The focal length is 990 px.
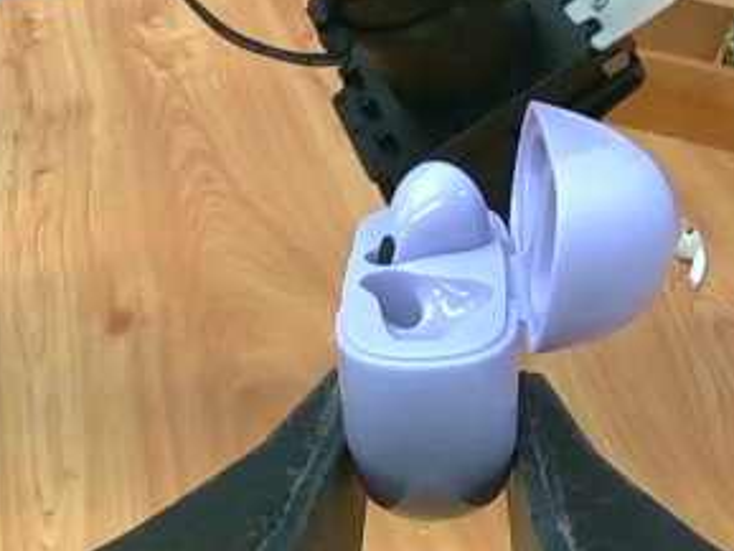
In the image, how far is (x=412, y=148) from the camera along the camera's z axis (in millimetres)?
328

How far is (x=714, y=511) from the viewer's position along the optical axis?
0.365 m

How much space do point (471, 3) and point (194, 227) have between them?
25.4cm

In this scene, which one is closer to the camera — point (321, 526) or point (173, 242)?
point (321, 526)

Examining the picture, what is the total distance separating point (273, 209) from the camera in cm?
51.3

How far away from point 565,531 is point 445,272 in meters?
0.041

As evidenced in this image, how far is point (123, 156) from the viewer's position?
0.554 metres

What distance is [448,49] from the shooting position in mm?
304

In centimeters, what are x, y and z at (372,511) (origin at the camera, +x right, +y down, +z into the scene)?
(0.3, 8.9, 37.4)

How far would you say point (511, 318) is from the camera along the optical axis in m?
0.110

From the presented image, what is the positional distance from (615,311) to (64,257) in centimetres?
42.1

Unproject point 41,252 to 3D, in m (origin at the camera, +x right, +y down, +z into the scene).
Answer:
(-0.154, -0.011, 0.495)

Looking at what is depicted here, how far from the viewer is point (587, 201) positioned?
0.102 metres

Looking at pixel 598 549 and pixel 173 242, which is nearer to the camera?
pixel 598 549

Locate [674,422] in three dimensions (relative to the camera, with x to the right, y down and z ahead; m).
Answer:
(0.127, 0.061, 0.397)

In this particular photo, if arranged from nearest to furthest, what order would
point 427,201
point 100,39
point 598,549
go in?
point 598,549
point 427,201
point 100,39

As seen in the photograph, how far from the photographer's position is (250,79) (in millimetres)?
608

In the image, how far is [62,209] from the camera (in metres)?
0.520

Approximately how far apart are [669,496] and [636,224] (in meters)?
0.296

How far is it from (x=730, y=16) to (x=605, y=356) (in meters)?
0.263

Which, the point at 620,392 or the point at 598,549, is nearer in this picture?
the point at 598,549

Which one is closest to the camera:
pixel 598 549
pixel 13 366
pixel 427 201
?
pixel 598 549

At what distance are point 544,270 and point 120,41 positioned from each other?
584 millimetres
